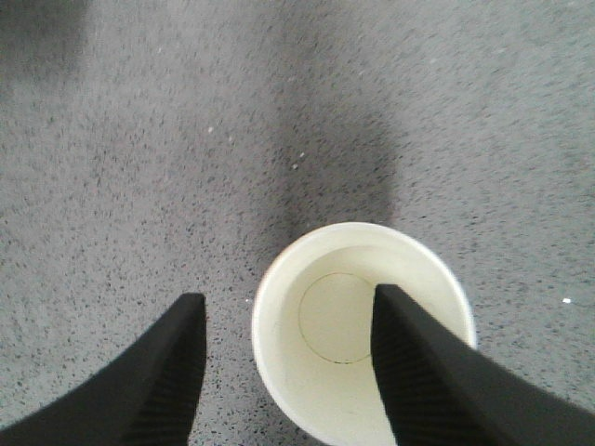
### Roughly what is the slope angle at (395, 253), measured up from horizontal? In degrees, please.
59

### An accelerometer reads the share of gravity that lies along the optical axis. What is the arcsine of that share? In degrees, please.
78

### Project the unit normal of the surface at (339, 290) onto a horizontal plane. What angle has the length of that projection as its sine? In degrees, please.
9

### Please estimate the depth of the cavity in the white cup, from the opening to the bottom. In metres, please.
0.120

